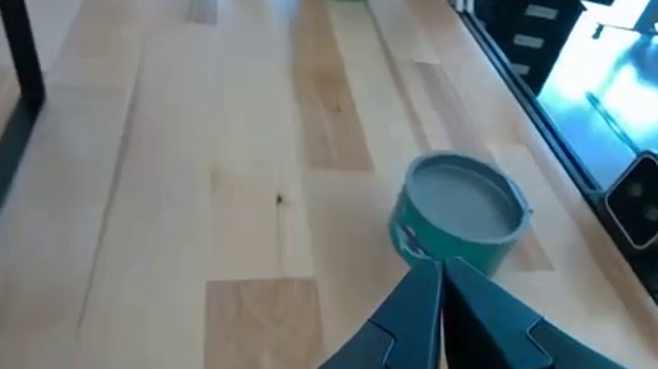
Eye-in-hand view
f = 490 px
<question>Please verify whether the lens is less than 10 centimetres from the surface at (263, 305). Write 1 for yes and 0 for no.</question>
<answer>0</answer>
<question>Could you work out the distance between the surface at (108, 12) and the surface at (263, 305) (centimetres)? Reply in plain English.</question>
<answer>As the crow flies, the surface at (108, 12) to the surface at (263, 305) is 25 centimetres.</answer>
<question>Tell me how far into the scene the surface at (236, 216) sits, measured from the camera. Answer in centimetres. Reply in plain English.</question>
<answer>The surface at (236, 216) is at a depth of 24 centimetres.</answer>
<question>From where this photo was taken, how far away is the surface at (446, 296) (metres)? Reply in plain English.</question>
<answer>The distance between the lens and the surface at (446, 296) is 0.09 metres.</answer>
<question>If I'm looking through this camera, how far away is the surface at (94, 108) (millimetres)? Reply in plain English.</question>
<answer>The surface at (94, 108) has a depth from the camera of 275 millimetres.</answer>
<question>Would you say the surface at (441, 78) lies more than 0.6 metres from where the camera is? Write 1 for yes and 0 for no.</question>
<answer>0</answer>
